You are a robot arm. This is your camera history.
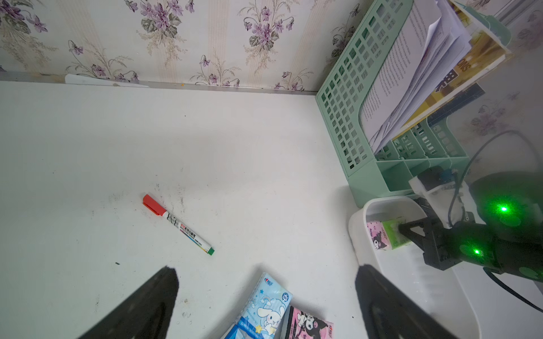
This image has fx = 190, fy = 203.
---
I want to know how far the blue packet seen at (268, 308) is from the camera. It's 0.278 m away.
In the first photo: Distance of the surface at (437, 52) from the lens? Around 0.259 m.
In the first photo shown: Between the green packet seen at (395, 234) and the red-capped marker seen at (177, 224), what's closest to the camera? Looks like the red-capped marker.
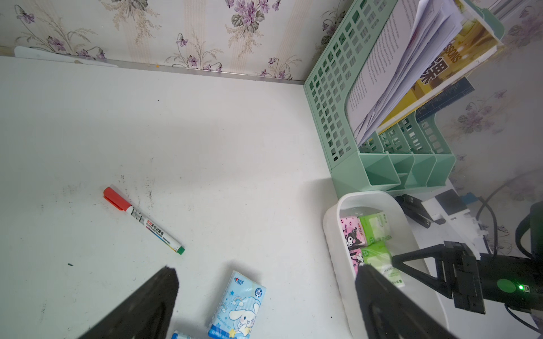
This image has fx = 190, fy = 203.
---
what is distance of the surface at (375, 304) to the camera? Somewhere near 0.081 m.
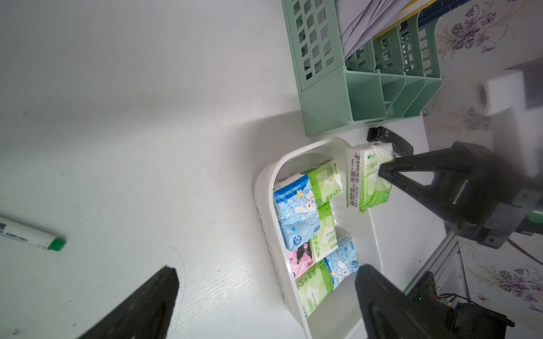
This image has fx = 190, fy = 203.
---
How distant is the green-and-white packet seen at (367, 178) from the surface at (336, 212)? That's roughly 0.142 m.
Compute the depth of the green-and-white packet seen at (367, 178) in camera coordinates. I'd estimate 0.217 m.
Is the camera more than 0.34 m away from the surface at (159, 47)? No.
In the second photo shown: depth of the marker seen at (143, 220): The depth is 0.279 m.
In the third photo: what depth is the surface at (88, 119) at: Looks like 0.187 m.
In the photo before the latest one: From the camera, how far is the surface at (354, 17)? 0.379 m, roughly.
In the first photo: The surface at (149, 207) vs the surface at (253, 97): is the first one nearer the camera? Yes.
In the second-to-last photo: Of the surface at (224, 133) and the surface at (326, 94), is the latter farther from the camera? Yes.
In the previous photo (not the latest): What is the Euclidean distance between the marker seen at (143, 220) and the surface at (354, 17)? About 0.511 m apart.
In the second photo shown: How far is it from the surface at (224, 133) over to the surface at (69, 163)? About 0.242 m, straight-line.
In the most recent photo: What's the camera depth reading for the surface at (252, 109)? Estimated at 0.278 m.
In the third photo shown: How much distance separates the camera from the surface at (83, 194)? Approximately 0.182 m.
